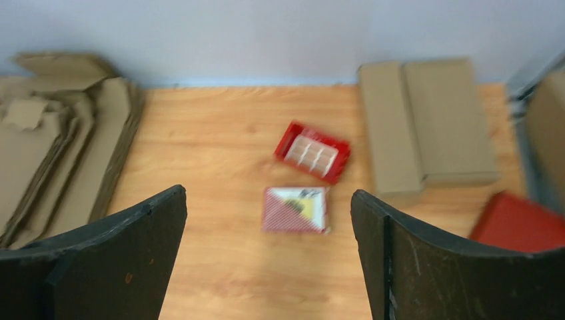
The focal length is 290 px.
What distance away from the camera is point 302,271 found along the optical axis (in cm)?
39.8

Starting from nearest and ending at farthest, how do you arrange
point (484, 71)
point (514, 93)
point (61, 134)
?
point (484, 71)
point (514, 93)
point (61, 134)

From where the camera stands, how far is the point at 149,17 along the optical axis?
403 millimetres

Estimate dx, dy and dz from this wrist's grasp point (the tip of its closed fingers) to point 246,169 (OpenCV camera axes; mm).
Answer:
(-49, -1, 319)

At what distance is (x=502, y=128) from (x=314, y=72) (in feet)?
0.997

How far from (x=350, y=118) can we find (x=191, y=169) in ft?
0.915

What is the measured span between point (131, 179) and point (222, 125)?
182mm

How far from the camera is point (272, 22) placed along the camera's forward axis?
38.8 centimetres

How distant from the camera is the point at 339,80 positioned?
48.3 cm

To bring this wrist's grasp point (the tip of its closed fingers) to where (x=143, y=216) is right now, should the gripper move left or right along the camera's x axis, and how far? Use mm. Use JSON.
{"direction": "left", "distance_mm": 43}

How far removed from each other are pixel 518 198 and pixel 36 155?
0.731 metres

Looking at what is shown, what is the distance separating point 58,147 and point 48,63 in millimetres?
152

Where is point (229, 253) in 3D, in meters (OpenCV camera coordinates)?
(-0.074, 0.141, 0.423)

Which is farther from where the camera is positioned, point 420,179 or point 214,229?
point 214,229

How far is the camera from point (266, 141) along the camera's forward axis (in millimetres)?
482

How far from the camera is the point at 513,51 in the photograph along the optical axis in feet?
1.269

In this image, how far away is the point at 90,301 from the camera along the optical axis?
0.073 metres

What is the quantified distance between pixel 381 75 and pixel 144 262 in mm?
376

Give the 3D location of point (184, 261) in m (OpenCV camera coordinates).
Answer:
(-0.143, 0.154, 0.428)

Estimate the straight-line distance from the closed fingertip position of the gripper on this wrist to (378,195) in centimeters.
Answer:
22.9

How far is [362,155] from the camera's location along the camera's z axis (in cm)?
44.5

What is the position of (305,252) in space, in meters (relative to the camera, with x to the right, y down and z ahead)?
(0.037, 0.134, 0.407)

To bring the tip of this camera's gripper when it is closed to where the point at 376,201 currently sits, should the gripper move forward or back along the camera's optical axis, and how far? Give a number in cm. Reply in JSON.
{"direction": "back", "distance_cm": 3.0}

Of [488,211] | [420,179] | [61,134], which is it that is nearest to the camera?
[420,179]

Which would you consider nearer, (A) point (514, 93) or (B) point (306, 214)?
(B) point (306, 214)

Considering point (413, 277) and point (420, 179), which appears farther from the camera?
point (420, 179)

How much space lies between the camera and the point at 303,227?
0.399 metres
